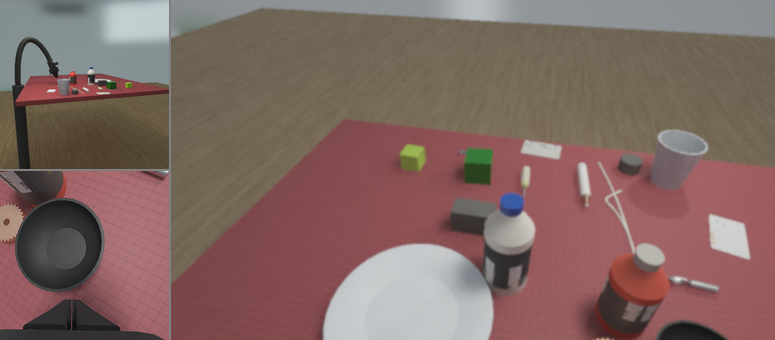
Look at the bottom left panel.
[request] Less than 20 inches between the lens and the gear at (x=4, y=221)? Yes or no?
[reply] Yes.
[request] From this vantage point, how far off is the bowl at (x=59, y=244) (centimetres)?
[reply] 18.0 centimetres.
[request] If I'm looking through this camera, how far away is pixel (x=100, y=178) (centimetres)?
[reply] Roughly 18.5 centimetres from the viewpoint.
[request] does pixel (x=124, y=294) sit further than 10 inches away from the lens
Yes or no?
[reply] No.
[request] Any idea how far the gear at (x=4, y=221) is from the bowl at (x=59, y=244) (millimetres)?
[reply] I'd say 94 millimetres.
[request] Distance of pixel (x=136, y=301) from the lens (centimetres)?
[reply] It's about 15.9 centimetres away.
